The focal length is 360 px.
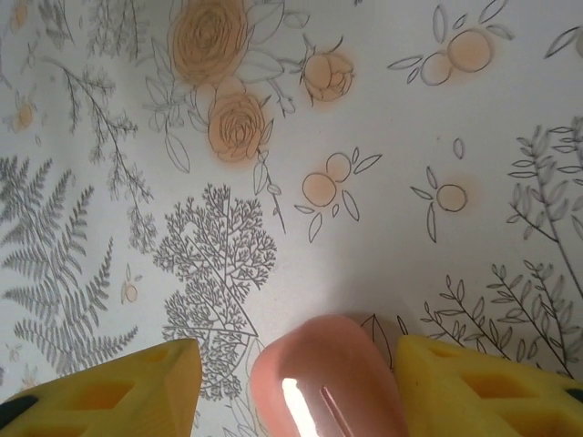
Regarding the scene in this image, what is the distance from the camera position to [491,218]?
101mm

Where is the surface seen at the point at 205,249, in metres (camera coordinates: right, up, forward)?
(-0.036, -0.013, 0.144)

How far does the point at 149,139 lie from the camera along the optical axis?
158mm

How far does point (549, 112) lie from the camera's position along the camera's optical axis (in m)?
0.095

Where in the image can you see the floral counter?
[382, 182]

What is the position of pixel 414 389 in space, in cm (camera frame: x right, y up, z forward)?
(2.8, -4.0, 8.2)

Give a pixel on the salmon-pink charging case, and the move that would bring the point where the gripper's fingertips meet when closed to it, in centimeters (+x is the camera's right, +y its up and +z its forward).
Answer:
(328, 382), offset (0.8, -1.0, 0.5)

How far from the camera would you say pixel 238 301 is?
0.450 ft

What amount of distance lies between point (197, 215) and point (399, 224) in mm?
81

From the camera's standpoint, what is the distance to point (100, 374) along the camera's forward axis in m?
0.072

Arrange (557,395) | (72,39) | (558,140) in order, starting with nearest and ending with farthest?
(557,395) → (558,140) → (72,39)

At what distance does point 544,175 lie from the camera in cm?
9.5

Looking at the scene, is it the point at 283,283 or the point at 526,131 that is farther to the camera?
the point at 283,283

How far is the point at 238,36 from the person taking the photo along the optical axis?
0.452ft

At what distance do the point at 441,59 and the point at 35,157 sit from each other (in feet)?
0.681

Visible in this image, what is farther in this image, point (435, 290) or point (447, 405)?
point (435, 290)

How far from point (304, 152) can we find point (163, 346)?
0.076 meters

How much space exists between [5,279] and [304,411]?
8.04 inches

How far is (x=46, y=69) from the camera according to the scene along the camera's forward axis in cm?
19.1
